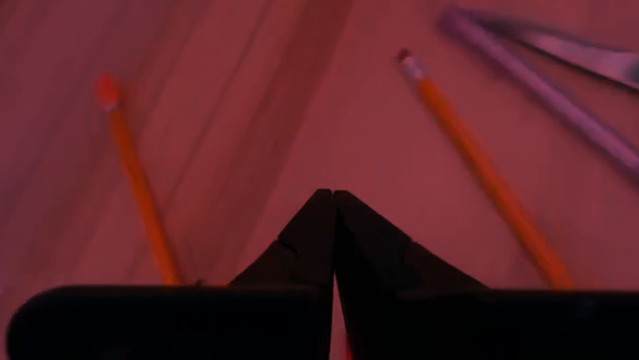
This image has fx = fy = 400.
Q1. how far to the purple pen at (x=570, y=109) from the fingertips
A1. About 14.1 cm.

